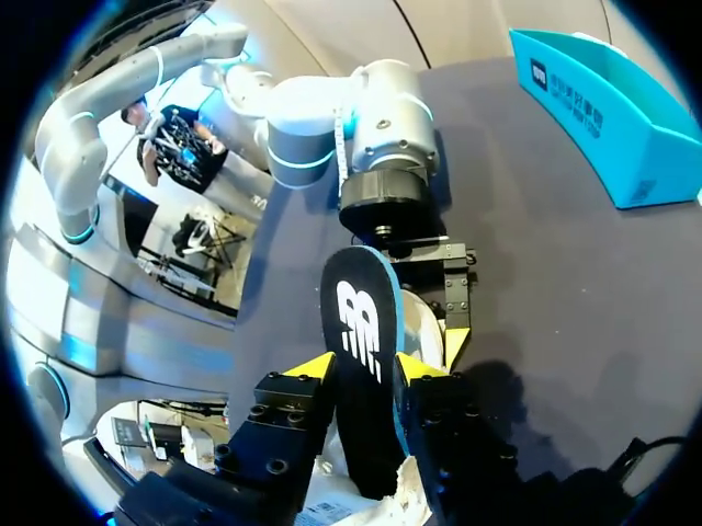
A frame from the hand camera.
Give the depth of the insole @ (357, 318) relative to the camera. Answer in meters. Tell me briefly.
Roughly 0.118 m from the viewpoint.
Which one is more in the foreground, the spot at pixel (482, 279) or the spot at pixel (253, 248)? Answer in a sentence.
It's the spot at pixel (482, 279).
Looking at this photo, what's the depth of the spot at pixel (276, 285), in meters? Tell me briefly.
Depth: 0.367 m.
Which is further into the scene, the spot at pixel (465, 369) or the spot at pixel (225, 386)? Tell me briefly.
The spot at pixel (225, 386), by depth.
What is the depth value of the spot at pixel (475, 127), in meters? Tell me briefly.
Depth: 0.304 m.
Q: distance between the insole @ (357, 318) and the spot at pixel (225, 386), in meters? Answer in a sentence.
My estimate is 0.756 m.
need distance the spot at pixel (276, 265) to the spot at pixel (253, 248)
Answer in meters. Answer in a sentence.
They're about 0.113 m apart.
